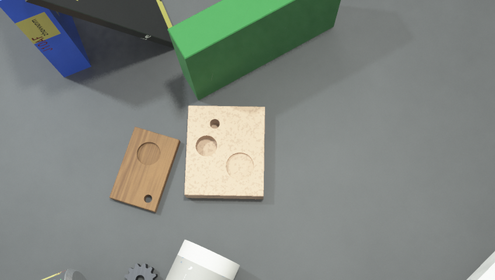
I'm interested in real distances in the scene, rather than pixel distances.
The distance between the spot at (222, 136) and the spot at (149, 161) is 0.076 m.
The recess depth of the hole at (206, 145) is 0.012 m.
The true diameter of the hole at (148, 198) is 0.008 m.
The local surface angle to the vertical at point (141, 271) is 89 deg.
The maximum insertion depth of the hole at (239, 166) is 0.003 m.
